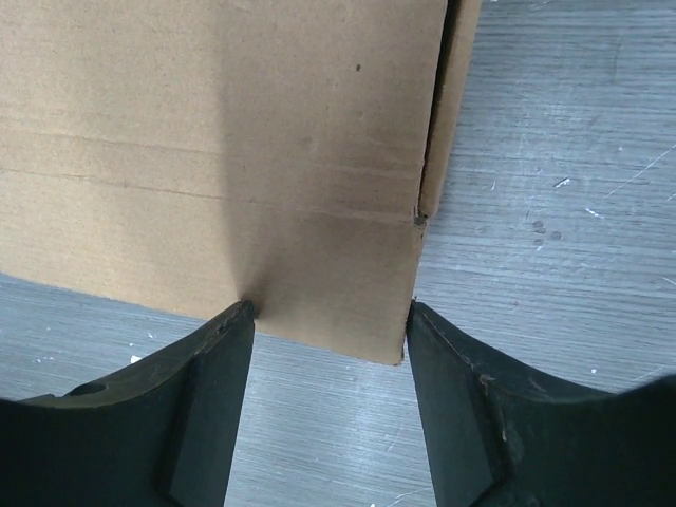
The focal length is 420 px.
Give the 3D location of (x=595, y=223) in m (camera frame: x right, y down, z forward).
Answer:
(0.106, -0.014, 0.166)

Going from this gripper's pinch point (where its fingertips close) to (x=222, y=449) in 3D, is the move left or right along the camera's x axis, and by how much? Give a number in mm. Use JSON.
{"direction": "left", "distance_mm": 27}

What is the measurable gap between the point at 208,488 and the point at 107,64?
4.48 inches

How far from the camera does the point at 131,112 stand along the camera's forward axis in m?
0.12

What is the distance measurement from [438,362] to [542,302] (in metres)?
0.11

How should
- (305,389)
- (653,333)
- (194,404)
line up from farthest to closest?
1. (305,389)
2. (653,333)
3. (194,404)

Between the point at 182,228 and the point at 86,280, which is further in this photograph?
the point at 86,280

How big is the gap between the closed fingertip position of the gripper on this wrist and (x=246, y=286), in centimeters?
2.9

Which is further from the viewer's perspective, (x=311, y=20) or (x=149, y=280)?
(x=149, y=280)

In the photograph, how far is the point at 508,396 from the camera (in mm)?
63

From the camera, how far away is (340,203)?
0.393 feet

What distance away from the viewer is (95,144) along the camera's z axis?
12.7 cm

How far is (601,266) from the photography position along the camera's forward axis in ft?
0.57

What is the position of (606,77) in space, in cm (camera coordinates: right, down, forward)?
(9.6, -6.3, 14.3)

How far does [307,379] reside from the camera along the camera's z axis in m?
0.24

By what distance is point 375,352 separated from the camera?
0.14m

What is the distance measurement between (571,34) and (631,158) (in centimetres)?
5.1

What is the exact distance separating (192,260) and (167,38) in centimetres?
6.8

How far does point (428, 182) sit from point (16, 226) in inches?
6.05

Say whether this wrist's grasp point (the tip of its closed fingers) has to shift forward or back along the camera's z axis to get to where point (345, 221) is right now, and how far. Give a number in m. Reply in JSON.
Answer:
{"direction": "back", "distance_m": 0.028}

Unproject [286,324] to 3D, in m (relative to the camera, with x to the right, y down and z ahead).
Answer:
(-0.016, 0.023, 0.145)

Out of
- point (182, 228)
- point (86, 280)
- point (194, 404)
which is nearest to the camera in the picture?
point (194, 404)

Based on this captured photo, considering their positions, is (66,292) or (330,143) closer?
(330,143)

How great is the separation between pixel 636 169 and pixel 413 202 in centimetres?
10.0

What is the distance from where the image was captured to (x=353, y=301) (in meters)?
0.13

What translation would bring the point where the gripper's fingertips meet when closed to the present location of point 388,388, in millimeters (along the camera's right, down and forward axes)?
(33, 54, 79)

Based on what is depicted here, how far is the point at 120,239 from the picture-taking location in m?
0.14
